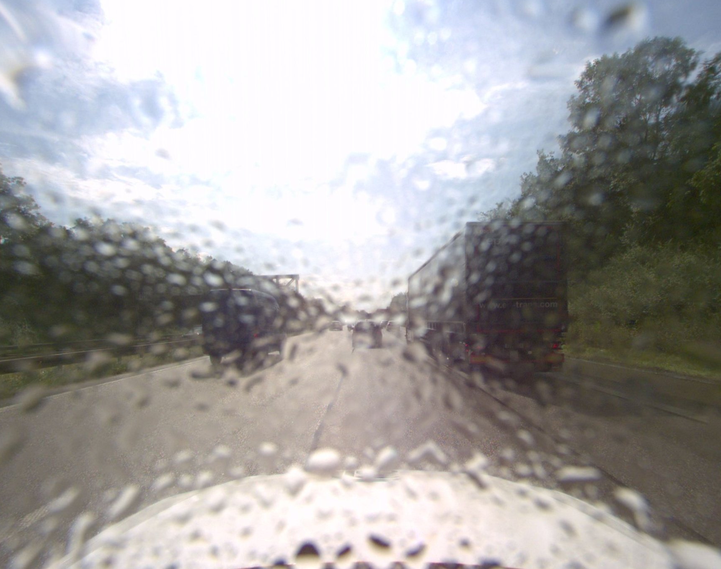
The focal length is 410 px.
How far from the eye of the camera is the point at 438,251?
14311 mm

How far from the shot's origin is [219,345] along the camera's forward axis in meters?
12.6

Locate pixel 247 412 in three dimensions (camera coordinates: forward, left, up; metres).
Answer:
(6.81, 1.94, -2.18)

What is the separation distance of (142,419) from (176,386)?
11.7 feet

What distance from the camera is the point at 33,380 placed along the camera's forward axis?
9254 millimetres

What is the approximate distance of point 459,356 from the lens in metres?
10.2

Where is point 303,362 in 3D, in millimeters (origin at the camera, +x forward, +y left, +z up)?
(15065, 2161, -2932)

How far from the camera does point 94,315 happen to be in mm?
52648

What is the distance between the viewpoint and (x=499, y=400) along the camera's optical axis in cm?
756

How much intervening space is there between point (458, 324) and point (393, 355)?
22.6 ft

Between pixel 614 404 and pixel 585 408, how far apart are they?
0.72 meters

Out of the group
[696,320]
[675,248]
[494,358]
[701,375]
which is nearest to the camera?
[494,358]

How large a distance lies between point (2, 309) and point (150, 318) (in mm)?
27137

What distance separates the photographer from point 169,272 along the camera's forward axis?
71068 mm

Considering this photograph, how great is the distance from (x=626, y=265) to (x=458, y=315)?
1885 centimetres

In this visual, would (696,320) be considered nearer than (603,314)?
Yes

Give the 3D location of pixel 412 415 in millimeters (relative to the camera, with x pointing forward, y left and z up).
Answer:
(6353, -826, -2077)

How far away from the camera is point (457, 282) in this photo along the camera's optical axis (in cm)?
1143

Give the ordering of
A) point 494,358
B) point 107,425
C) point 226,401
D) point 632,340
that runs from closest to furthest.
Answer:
point 107,425, point 226,401, point 494,358, point 632,340

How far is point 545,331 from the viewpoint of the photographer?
980 centimetres

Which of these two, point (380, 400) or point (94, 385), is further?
point (94, 385)

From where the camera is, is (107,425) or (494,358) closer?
(107,425)

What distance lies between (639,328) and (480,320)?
1181cm
